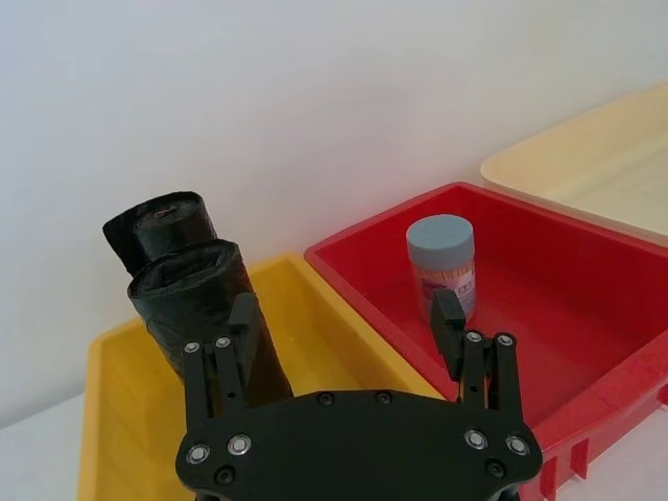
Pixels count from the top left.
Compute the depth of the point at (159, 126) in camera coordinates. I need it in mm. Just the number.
314
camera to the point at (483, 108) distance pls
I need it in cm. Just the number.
45.7
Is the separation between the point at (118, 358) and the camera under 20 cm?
no
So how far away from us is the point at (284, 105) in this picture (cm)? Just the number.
35.3
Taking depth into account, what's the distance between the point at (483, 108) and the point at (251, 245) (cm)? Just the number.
29.9
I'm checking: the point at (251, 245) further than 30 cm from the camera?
yes
